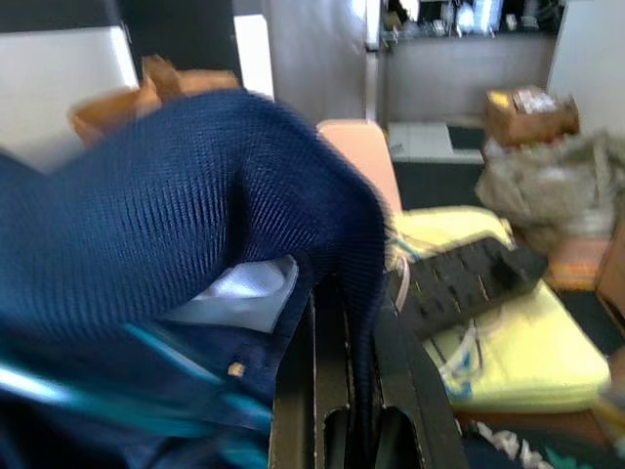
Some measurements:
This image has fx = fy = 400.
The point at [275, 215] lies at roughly 8 cm from the camera.
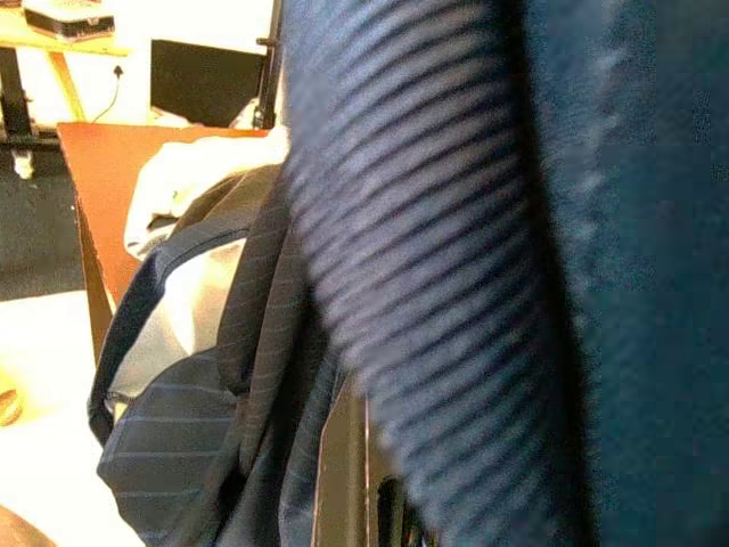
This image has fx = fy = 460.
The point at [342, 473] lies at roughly 7 cm from the camera.
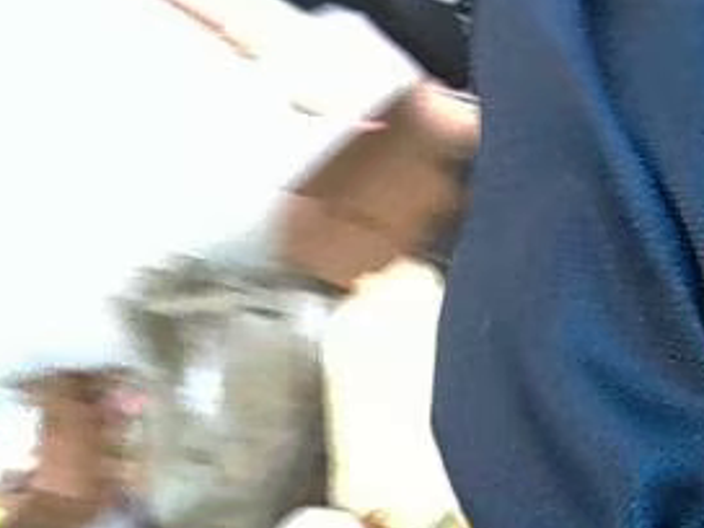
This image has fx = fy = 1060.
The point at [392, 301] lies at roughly 89 cm from the camera.
